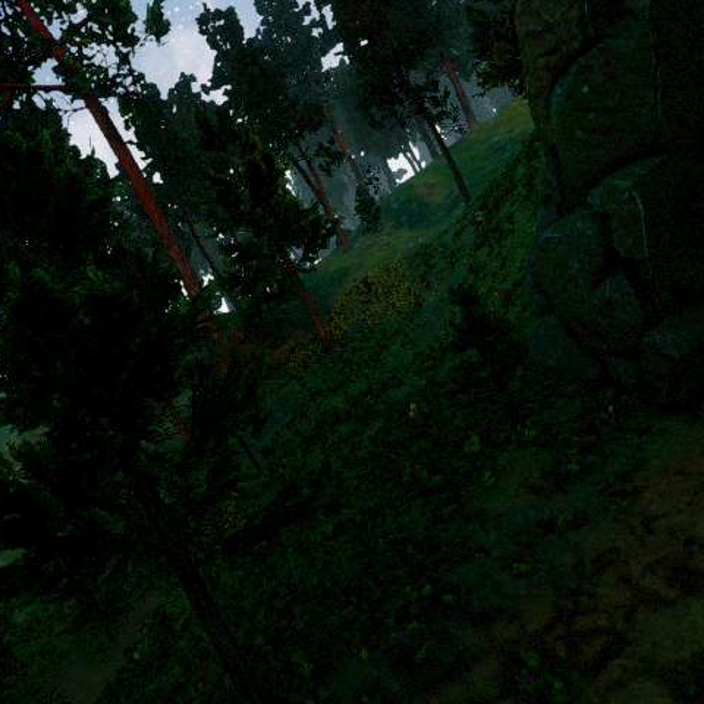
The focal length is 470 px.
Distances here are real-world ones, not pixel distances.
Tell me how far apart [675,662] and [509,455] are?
5208 mm

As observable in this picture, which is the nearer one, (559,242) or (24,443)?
(24,443)

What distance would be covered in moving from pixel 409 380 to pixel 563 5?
12.1 metres

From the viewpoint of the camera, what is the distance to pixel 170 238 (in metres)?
36.7

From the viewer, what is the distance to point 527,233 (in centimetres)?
1813

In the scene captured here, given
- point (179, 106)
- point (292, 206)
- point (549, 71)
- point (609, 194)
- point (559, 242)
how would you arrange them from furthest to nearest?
point (179, 106) > point (292, 206) > point (549, 71) > point (559, 242) > point (609, 194)

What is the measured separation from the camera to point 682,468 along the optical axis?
30.3 ft

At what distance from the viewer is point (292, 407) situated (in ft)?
84.9

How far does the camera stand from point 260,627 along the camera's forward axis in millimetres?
10930

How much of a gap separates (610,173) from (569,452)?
287 inches

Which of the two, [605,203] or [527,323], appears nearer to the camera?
[605,203]

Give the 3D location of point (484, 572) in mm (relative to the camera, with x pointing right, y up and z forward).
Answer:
(2445, -4154, 8824)

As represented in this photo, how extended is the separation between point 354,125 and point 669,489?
272 ft

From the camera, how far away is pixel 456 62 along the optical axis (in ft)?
255

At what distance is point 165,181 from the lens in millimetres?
61988

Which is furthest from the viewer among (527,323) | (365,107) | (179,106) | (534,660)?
(179,106)

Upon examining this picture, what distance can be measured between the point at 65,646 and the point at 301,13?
90.9m

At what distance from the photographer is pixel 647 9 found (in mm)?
12292

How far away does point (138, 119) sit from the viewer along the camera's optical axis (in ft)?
107

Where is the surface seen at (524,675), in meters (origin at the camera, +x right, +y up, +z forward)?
(2.42, -4.62, 6.68)

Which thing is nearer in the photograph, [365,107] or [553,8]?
[553,8]

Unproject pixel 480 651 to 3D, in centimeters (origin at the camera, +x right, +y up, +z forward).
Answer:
(206, -489, 759)

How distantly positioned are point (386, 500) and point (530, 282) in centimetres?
833
